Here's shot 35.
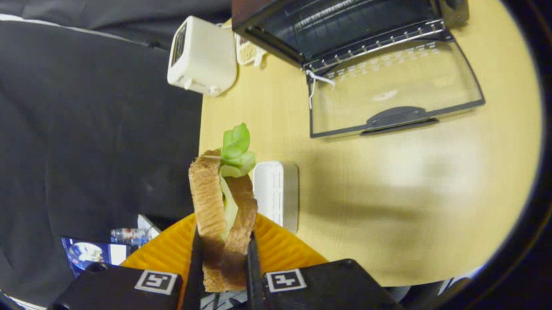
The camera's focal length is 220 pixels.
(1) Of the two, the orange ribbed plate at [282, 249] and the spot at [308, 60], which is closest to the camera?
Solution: The orange ribbed plate at [282, 249]
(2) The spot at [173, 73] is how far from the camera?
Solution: Approximately 16.8 inches
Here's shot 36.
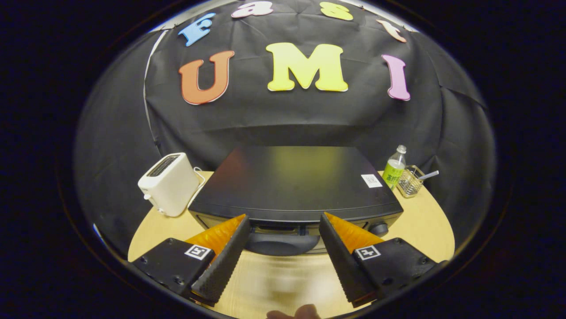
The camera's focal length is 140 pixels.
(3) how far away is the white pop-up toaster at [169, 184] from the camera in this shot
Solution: Approximately 12.2 inches
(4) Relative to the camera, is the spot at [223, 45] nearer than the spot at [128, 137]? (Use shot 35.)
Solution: Yes
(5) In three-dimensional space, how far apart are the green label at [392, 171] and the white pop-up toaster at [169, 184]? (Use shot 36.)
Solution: Approximately 25.9 inches
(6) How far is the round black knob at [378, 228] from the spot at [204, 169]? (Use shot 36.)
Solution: Approximately 30.9 inches
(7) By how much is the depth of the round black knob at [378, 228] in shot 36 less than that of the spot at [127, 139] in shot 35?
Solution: 24.5 inches
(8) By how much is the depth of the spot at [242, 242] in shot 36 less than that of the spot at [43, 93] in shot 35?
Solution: 12.9 inches
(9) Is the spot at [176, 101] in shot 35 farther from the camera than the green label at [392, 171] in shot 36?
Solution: Yes
